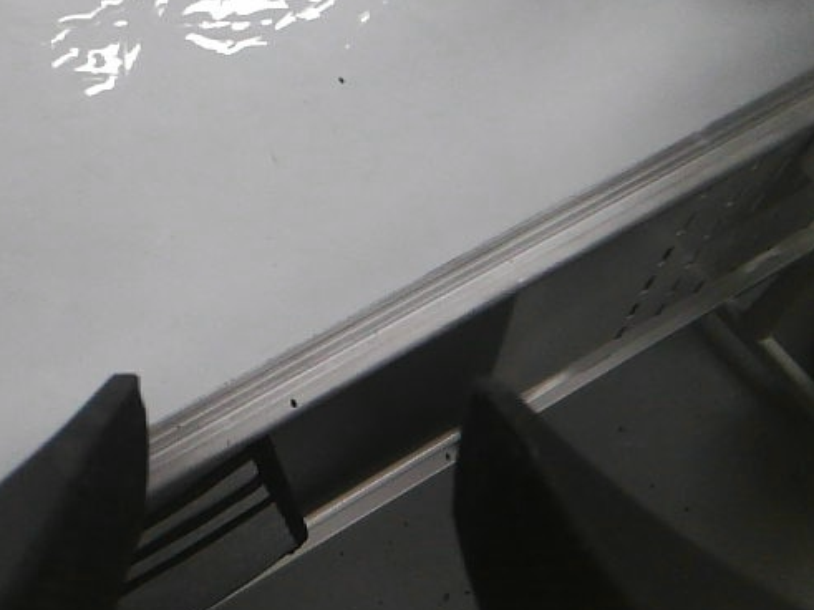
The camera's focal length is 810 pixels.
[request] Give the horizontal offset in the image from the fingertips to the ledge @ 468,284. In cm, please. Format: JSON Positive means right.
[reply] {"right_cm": 5.6}
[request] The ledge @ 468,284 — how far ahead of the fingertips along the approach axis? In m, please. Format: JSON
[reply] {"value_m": 0.142}
